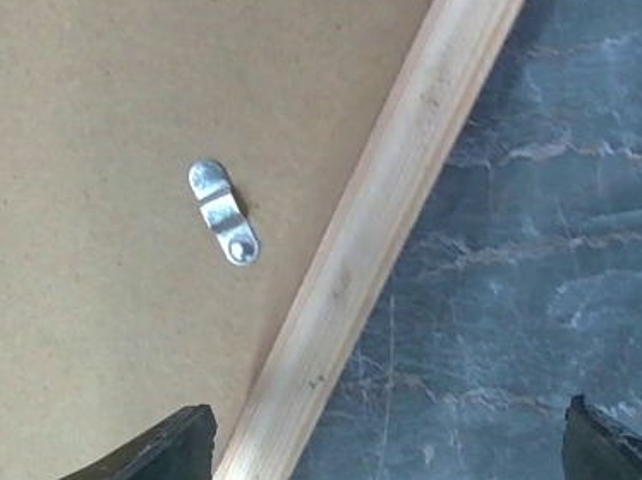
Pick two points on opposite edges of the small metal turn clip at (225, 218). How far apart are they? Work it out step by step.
Actual size ≈ 2.6 cm
Edges: (198, 161), (247, 265)
Apparent size = sqrt((247 - 198)^2 + (265 - 161)^2) = 115 px
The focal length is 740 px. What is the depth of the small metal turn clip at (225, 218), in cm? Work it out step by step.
Depth = focal length * actual size / apparent size = 740 * 2.6 / 115 = 16.7 cm
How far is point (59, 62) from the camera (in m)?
0.16
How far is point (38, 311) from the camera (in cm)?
17.7
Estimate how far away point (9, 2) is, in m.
0.16
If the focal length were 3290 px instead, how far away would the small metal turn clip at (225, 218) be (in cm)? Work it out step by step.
Depth = focal length * actual size / apparent size = 3290 * 2.6 / 115 = 74.4 cm
